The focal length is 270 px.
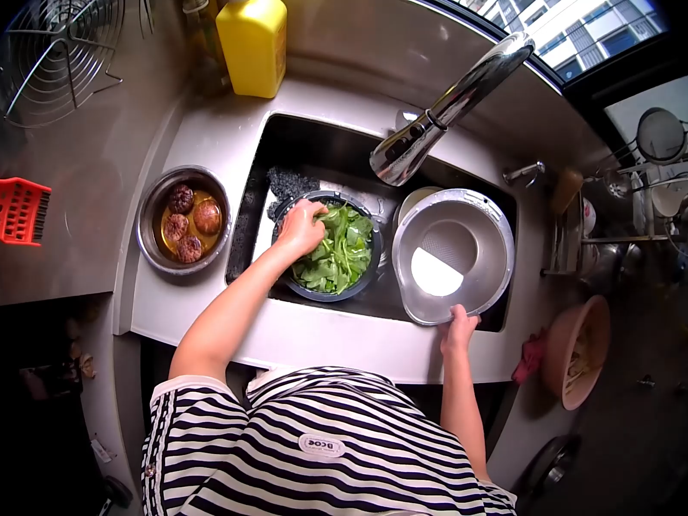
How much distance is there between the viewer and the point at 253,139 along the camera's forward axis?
1.427 ft

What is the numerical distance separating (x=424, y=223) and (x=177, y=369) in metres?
0.54

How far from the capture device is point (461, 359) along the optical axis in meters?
0.41

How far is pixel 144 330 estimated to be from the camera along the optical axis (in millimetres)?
369

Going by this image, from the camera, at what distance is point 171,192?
0.38 m

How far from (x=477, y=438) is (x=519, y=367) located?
31.6cm

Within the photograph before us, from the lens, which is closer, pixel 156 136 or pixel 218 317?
pixel 218 317

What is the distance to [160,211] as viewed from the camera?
0.38m

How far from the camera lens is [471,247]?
543 mm

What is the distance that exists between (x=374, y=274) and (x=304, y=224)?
230 mm

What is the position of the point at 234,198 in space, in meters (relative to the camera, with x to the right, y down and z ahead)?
(-0.190, -0.105, 0.427)

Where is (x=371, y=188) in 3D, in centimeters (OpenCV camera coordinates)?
(8.2, -20.7, 76.9)

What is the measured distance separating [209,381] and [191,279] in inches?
9.51

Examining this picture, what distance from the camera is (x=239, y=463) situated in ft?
0.42

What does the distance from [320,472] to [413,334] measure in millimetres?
364

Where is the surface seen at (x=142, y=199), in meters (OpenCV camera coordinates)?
(-0.333, -0.102, 0.340)

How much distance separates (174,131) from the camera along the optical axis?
395 millimetres

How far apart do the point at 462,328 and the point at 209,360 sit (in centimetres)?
40.7

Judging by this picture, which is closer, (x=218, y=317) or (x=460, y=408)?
(x=218, y=317)

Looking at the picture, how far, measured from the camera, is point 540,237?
572 mm
